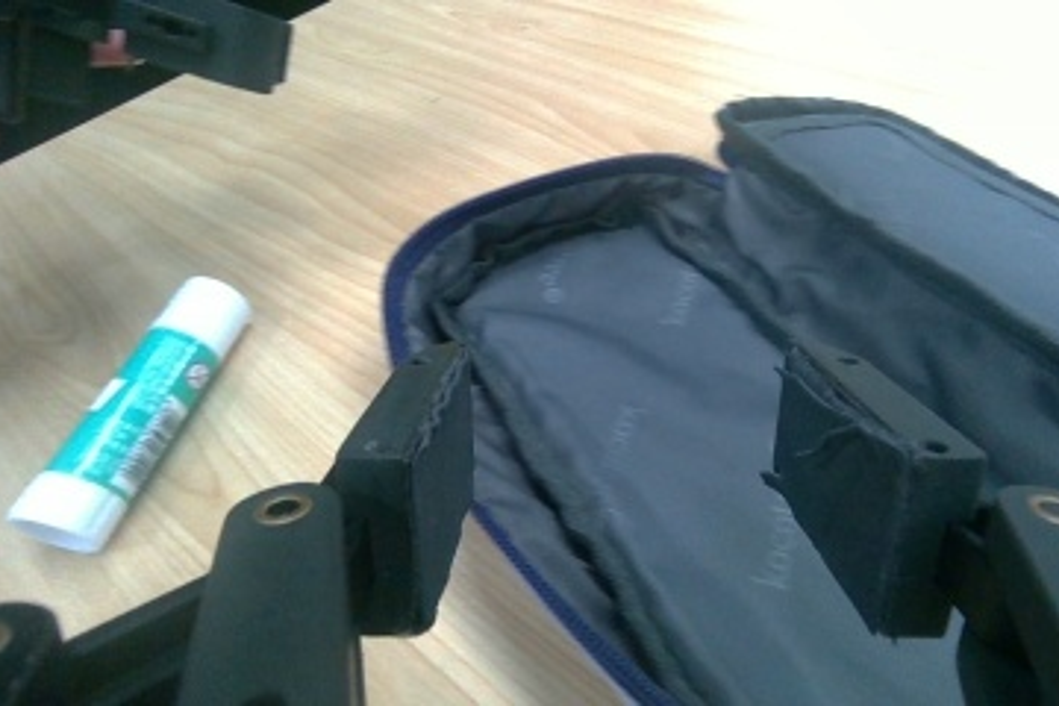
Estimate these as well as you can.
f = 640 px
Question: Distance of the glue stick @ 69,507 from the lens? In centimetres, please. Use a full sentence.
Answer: The depth of the glue stick @ 69,507 is 18.3 cm.

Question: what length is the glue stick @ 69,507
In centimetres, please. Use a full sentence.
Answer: The actual length of the glue stick @ 69,507 is close to 9.8 cm.

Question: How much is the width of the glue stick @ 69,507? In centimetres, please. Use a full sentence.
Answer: Side to side, the width of the glue stick @ 69,507 is about 2.5 cm.

